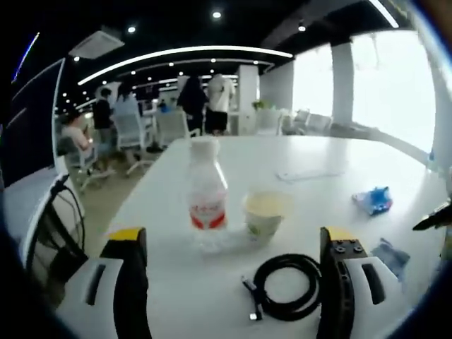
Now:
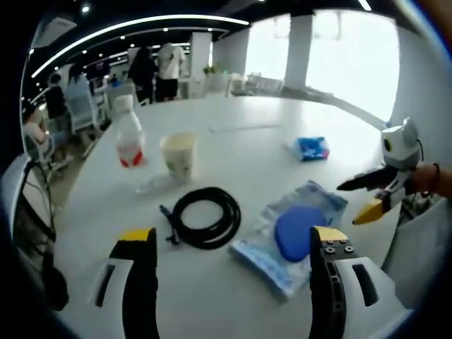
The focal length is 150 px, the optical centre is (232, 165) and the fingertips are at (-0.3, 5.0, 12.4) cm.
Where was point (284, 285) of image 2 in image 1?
out of view
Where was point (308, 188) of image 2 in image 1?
[381, 248]
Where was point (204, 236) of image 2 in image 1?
[289, 309]
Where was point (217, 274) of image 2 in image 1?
out of view
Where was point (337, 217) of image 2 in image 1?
[401, 273]
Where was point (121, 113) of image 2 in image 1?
[198, 160]
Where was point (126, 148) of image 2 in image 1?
[205, 208]
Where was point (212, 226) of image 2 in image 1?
[299, 299]
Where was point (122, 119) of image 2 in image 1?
[199, 167]
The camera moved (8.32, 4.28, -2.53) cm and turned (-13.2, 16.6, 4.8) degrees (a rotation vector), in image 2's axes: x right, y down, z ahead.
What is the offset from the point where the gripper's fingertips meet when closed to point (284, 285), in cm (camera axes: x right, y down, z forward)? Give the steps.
In image 1: out of view, so can't triangulate
Depth ≈ 11.9 cm
Right of the camera ≈ 5.8 cm
Down from the camera ≈ 13.3 cm
Offset = (right, down, depth) - fingertips = (5.8, 13.3, 11.9) - (-0.3, 5.0, 12.4) = (6.1, 8.3, -0.5) cm
Would closing now pinch that exact spot? no
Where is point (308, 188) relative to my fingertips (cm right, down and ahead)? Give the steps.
In image 1: (381, 248)
Lens distortion: too large to triangulate
Depth ≈ 26.0 cm
Right of the camera ≈ 14.6 cm
Down from the camera ≈ 4.4 cm
Offset = (right, down, depth) - fingertips = (14.6, 4.4, 26.0) - (-0.3, 5.0, 12.4) = (14.9, -0.6, 13.6) cm
Would closing now pinch that exact spot? no
